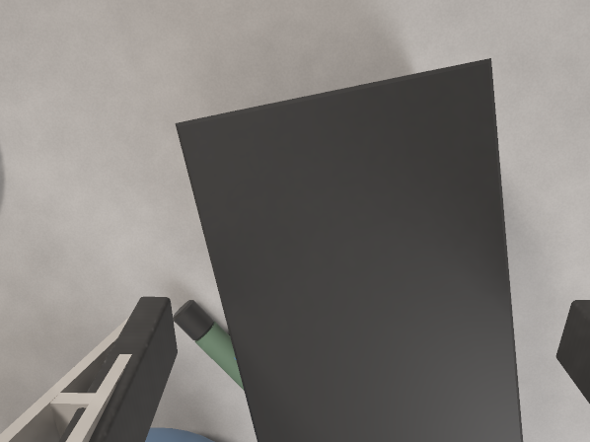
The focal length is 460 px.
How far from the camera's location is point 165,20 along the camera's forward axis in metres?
0.164

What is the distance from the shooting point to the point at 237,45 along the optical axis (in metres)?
0.165

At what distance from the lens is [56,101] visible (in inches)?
6.85

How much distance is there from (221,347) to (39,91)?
0.393ft

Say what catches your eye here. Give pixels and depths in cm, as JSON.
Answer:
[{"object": "box", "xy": [365, 267], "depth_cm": 10.1}]

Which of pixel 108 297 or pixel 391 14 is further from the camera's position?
pixel 108 297

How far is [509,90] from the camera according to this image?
0.163 meters

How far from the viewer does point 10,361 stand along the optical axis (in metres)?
0.206

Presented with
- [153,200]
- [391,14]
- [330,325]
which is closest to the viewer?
[330,325]

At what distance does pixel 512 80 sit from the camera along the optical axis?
162 millimetres

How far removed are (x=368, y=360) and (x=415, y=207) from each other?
3.7 centimetres

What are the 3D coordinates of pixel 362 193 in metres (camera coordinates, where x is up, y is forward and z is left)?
(0.006, 0.097, -0.014)

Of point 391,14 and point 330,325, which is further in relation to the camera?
point 391,14

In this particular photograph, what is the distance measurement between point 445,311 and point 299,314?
32 mm

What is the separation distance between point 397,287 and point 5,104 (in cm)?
16.2

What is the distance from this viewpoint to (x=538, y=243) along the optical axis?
0.177 metres

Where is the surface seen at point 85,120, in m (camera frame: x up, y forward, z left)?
(0.038, 0.175, 0.079)

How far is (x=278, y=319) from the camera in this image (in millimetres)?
106
